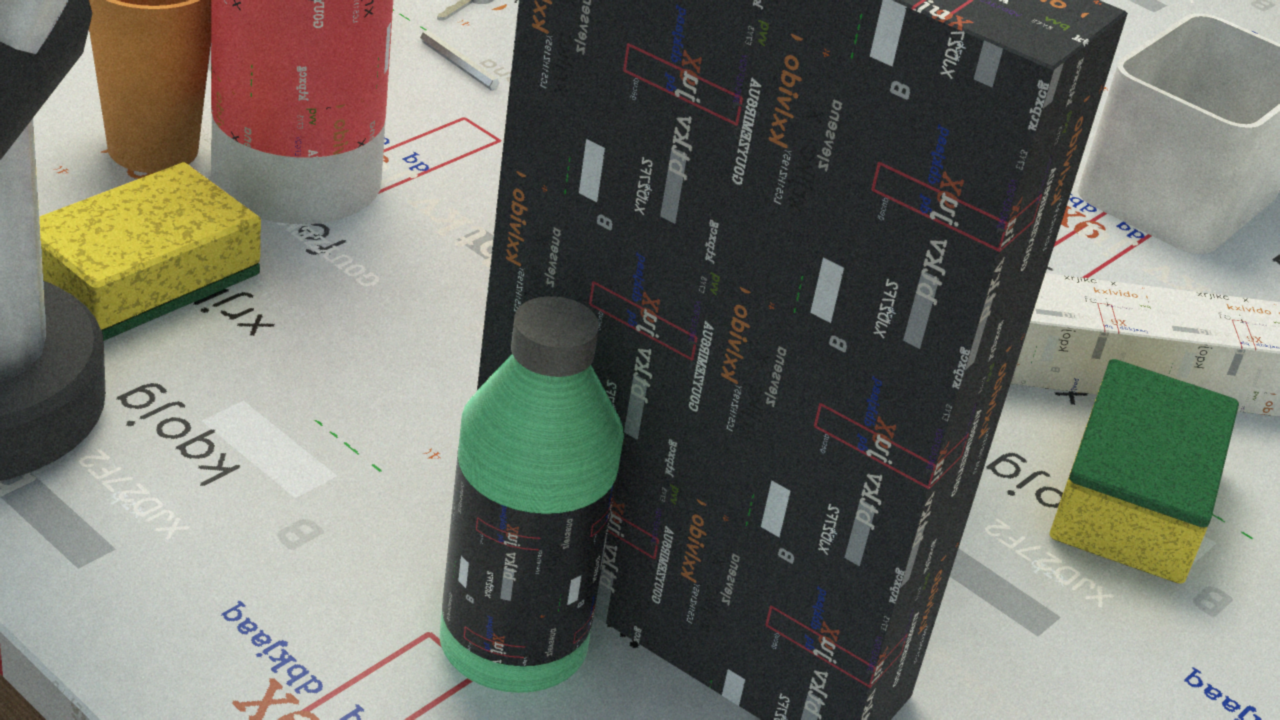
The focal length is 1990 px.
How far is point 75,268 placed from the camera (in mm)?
897

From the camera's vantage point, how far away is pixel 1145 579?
87.7 cm

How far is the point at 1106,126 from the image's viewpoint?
109.7 centimetres

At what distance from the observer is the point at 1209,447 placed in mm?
892

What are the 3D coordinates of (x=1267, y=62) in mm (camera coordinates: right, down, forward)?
(359, -170, 1137)

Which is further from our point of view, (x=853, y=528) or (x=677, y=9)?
(x=853, y=528)

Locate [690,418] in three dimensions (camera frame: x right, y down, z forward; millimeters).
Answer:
(19, 21, 729)

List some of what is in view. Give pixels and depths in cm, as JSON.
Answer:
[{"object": "sponge", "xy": [1146, 471], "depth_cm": 87.2}]

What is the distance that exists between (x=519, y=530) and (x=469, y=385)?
0.680 ft

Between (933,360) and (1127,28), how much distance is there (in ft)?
2.384

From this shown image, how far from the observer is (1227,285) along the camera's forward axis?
1.076 m

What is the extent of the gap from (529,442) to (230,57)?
0.346 meters

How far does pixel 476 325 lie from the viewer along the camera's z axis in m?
0.958

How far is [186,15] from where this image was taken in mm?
967

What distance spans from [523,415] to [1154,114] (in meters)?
0.511

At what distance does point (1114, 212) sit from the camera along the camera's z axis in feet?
3.658

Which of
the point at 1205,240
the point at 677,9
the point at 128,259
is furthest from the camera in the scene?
the point at 1205,240

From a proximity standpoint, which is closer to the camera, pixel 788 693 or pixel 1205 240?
pixel 788 693
